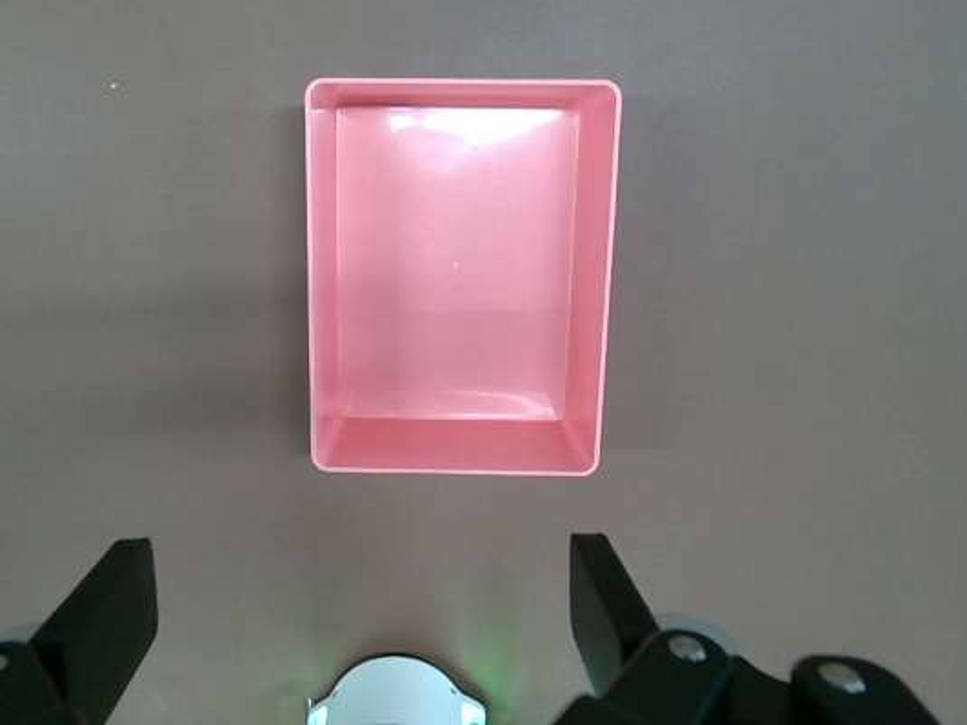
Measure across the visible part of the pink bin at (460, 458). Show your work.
Physical span ≈ 32.5 cm
Edges: (459, 473), (462, 80)
Span in pixels = √((462 - 459)² + (473 - 80)²) = 393 px
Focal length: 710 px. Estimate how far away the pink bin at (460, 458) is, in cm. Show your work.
Distance from the camera = focal length × physical span / span in pixels = 710 × 32.5 / 393 = 58.7 cm
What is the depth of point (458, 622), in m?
0.732
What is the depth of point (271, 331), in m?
0.676
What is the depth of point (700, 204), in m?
0.638
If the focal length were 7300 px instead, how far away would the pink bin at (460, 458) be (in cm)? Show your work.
Distance from the camera = focal length × physical span / span in pixels = 7300 × 32.5 / 393 = 603.7 cm
